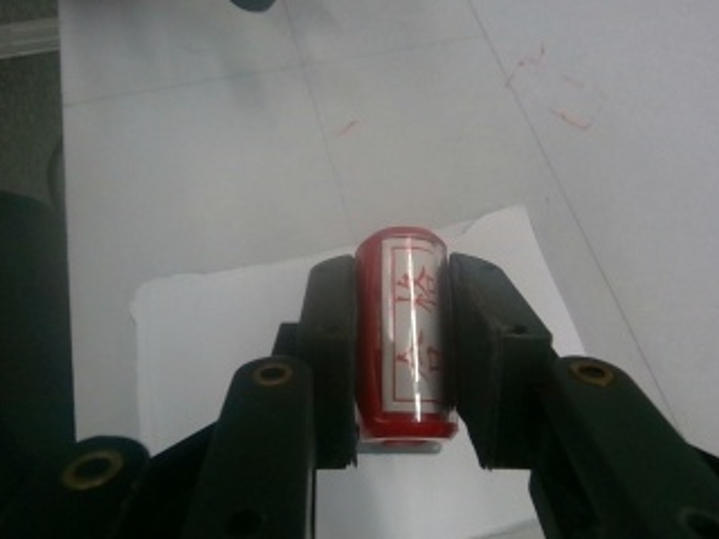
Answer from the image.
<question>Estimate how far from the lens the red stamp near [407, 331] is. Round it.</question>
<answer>I'd say 4 in.</answer>
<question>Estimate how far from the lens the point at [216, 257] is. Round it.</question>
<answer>I'd say 7 in.</answer>
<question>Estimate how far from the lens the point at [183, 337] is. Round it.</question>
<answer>I'd say 7 in.</answer>
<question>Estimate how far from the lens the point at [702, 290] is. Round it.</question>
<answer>I'd say 7 in.</answer>
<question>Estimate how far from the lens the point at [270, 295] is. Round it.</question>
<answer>I'd say 7 in.</answer>
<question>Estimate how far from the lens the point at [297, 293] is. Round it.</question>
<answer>I'd say 7 in.</answer>
